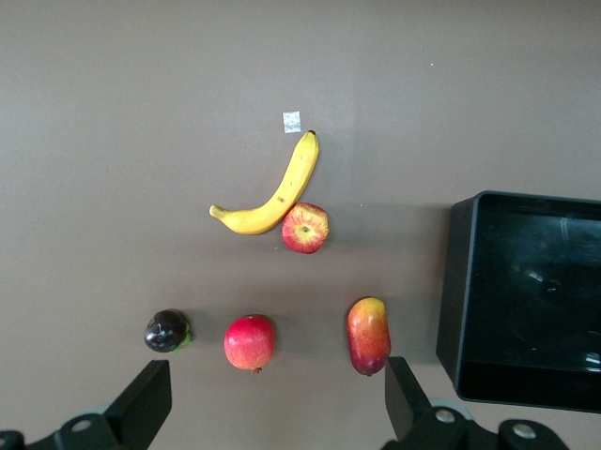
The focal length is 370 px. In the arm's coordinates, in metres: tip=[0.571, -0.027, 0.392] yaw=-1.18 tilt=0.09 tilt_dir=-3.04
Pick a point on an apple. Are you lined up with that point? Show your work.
Apple: at (304, 227)
Going straight down, the gripper lands at: (302, 230)
Gap right in the picture ≈ 0.003 m
Gap up in the picture ≈ 0.005 m
Picture right, in the arm's axes = (cos(yaw), sin(yaw)) = (cos(-1.18), sin(-1.18)) = (0.381, -0.925)
Picture up, in the arm's axes = (-sin(yaw), cos(yaw)) = (0.925, 0.381)
Move = gap right × picture right + gap up × picture up = 0.003 × (0.381, -0.925) + 0.005 × (0.925, 0.381) = (0.006, -0.001) m
New position = tip + move = (0.571, -0.027) + (0.006, -0.001) = (0.577, -0.028) m
Distance to move = √(0.006² + (-0.001)²) = 0.006 m
Lined up (within 0.02 m)? 0.006 < 0.02, so yes
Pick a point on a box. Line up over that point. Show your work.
Box: at (451, 292)
Going straight down, the gripper lands at: (302, 230)
Gap right in the picture ≈ 0.208 m
Gap up in the picture ≈ -0.093 m
Picture right, in the arm's axes = (cos(yaw), sin(yaw)) = (cos(-1.18), sin(-1.18)) = (0.381, -0.925)
Picture up, in the arm's axes = (-sin(yaw), cos(yaw)) = (0.925, 0.381)
Move = gap right × picture right + gap up × picture up = 0.208 × (0.381, -0.925) + (-0.093) × (0.925, 0.381) = (-0.007, -0.228) m
New position = tip + move = (0.571, -0.027) + (-0.007, -0.228) = (0.564, -0.255) m
Distance to move = √((-0.007)² + (-0.228)²) = 0.228 m
Lined up before the move (within 0.02 m)? 0.228 ≥ 0.02, so no
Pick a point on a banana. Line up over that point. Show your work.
Banana: at (275, 199)
Going straight down, the gripper lands at: (302, 230)
Gap right in the picture ≈ -0.038 m
Gap up in the picture ≈ 0.042 m
Picture right, in the arm's axes = (cos(yaw), sin(yaw)) = (cos(-1.18), sin(-1.18)) = (0.381, -0.925)
Picture up, in the arm's axes = (-sin(yaw), cos(yaw)) = (0.925, 0.381)
Move = gap right × picture right + gap up × picture up = -0.038 × (0.381, -0.925) + 0.042 × (0.925, 0.381) = (0.024, 0.051) m
New position = tip + move = (0.571, -0.027) + (0.024, 0.051) = (0.595, 0.024) m
Distance to move = √(0.024² + 0.051²) = 0.056 m
Lined up before the move (within 0.02 m)? 0.056 ≥ 0.02, so no
